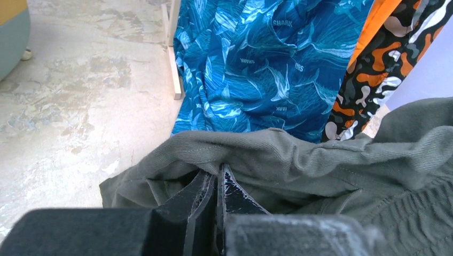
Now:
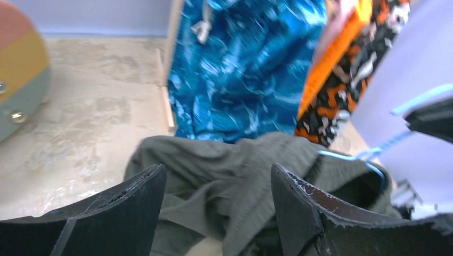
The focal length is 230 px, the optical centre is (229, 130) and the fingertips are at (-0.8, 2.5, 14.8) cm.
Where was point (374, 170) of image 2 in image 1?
out of view
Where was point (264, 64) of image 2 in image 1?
[302, 1]
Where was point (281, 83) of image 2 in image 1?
[326, 29]
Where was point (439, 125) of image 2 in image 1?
out of view
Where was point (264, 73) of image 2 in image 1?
[301, 16]
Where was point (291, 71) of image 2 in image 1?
[345, 9]
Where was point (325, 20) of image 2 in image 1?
out of view
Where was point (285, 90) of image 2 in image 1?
[332, 39]
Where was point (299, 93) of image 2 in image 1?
[354, 42]
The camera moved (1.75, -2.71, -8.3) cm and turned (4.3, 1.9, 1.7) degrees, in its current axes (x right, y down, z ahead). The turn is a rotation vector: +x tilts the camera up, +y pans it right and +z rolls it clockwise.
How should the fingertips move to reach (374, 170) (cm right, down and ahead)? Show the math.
Match in image 1: out of view, so can't triangulate
Estimated depth ~ 24.2 cm
Right of the camera = (x - centre x) * depth / focal length = (374 - 229) * 24.2 / 230 = 15.3 cm
Down from the camera = (y - centre y) * depth / focal length = (170 - 130) * 24.2 / 230 = 4.2 cm
Offset = (right, down, depth) - fingertips = (15.3, 4.2, 24.2) - (-0.8, 2.5, 14.8) = (16.1, 1.7, 9.4) cm
Between the fingers? no
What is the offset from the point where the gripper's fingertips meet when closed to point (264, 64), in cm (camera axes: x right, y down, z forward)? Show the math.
Match in image 1: (302, 1)
Lens distortion: small
Corrected for the turn = (302, 1) rotated by (-4.3, -1.9, -1.7) degrees = (288, 22)
Parallax in y = 22 - 64 = -42 px
Pixels from centre = 22 - 130 = -108 px
Depth = (focal length * move down - pixels from centre * move ahead) / parallax = (230 * (-2.71) - (-108) * (-8.3)) / (-42) = (-623.3 - 896.4) / (-42) = -1519.7 / (-42) = 36.2 cm
Right of the camera = (x - centre x) * depth / focal length = (264 - 229) * 36.2 / 230 = 5.5 cm
Down from the camera = (y - centre y) * depth / focal length = (64 - 130) * 36.2 / 230 = -10.4 cm
Offset = (right, down, depth) - fingertips = (5.5, -10.4, 36.2) - (-0.8, 2.5, 14.8) = (6.3, -12.9, 21.4) cm
Between the fingers? no
